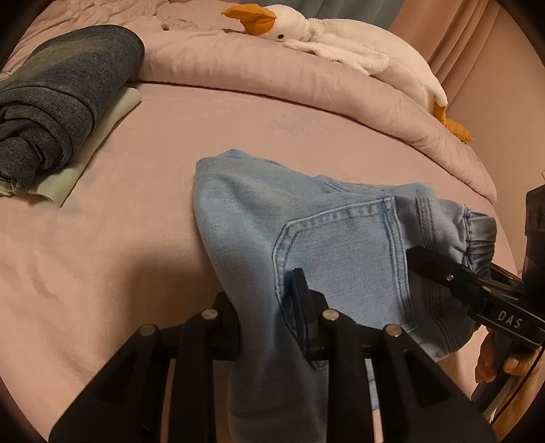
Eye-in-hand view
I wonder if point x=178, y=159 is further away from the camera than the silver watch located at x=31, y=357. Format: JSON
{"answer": null}
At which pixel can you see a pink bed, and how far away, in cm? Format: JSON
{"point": [136, 211], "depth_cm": 13}
